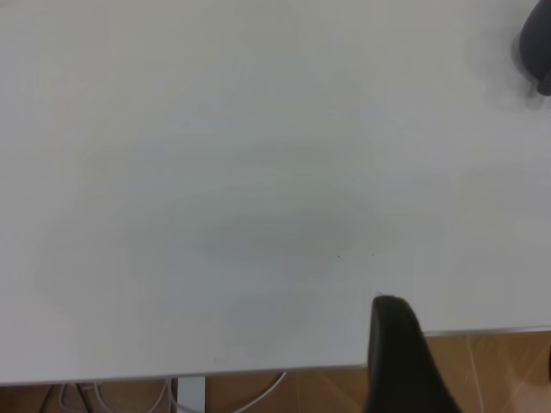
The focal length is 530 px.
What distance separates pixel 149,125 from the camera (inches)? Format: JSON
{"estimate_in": 21.7}
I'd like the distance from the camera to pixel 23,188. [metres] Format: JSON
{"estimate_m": 0.516}
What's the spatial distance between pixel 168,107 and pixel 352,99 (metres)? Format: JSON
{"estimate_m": 0.196}
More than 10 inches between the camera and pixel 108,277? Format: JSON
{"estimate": true}
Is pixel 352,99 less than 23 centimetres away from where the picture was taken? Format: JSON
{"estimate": false}
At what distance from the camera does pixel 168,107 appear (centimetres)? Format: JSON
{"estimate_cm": 56.0}
